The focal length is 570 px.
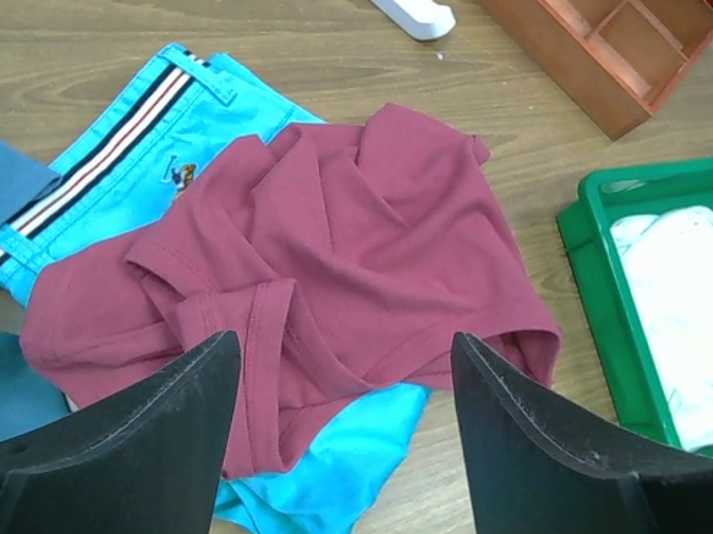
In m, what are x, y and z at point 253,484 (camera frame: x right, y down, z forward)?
(-0.061, 0.128, 0.331)

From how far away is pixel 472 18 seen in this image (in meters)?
0.529

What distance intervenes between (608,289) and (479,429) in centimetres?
36.9

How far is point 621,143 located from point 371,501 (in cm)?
41.3

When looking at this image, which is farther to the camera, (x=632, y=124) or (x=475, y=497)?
(x=632, y=124)

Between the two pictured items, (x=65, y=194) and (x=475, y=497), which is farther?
(x=65, y=194)

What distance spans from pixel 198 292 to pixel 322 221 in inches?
3.55

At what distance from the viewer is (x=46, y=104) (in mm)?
395

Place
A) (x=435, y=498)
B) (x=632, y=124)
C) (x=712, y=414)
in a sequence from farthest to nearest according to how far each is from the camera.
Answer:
(x=632, y=124), (x=712, y=414), (x=435, y=498)

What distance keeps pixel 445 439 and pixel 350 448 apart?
3.51 inches

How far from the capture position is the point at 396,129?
412 mm

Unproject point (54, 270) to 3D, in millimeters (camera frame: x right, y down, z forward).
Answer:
(-164, 2, 308)

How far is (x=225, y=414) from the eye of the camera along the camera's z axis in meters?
0.134

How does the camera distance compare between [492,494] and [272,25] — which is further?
[272,25]

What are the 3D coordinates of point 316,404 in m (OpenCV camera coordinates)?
(-0.025, 0.086, 0.353)

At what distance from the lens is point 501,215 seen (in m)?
0.394

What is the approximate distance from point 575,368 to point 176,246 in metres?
0.326

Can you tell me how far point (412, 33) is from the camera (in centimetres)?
49.8

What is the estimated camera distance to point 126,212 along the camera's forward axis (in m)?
0.358

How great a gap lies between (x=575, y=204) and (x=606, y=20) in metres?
0.194

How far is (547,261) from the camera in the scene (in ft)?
1.567

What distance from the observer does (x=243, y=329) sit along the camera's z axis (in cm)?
31.1

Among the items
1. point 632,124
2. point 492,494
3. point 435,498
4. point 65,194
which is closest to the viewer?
point 492,494
